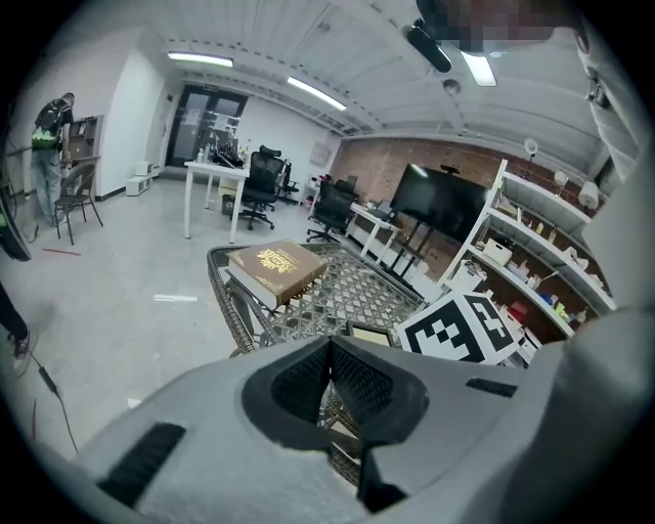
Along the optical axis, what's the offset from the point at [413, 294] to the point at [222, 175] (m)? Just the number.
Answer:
0.54
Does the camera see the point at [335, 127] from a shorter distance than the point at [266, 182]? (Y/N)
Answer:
N
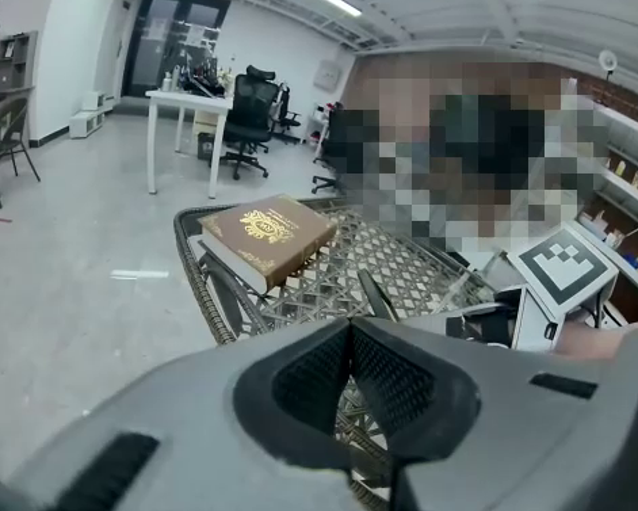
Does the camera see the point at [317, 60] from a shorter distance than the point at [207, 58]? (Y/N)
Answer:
N
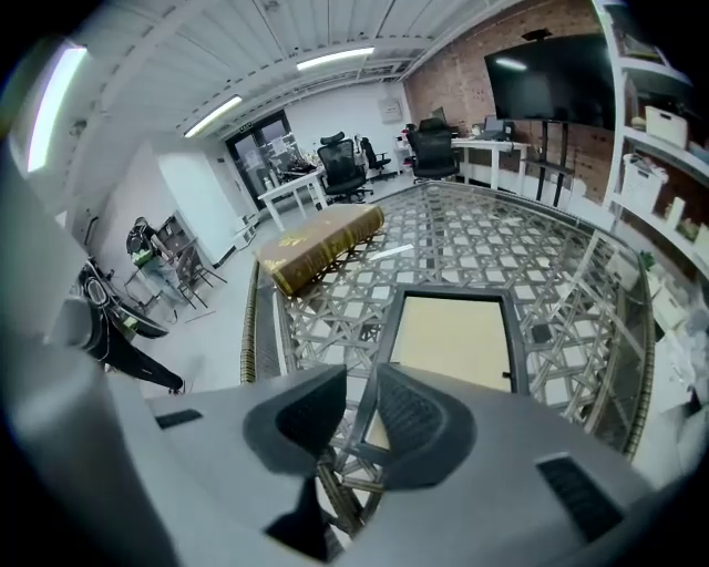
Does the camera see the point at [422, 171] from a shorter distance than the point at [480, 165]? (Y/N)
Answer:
Y
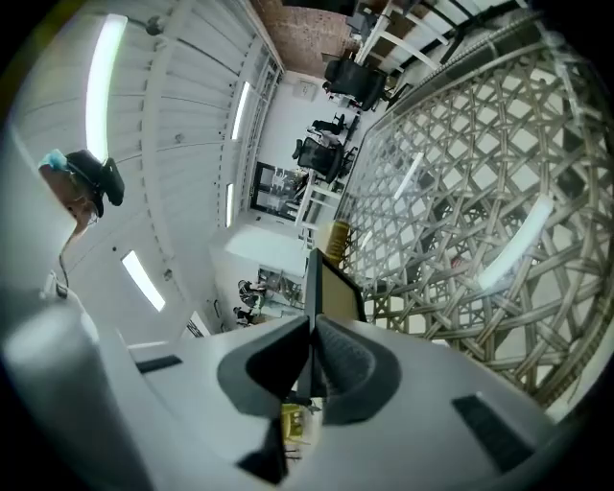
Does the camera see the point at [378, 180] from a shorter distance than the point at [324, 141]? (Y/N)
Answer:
Y
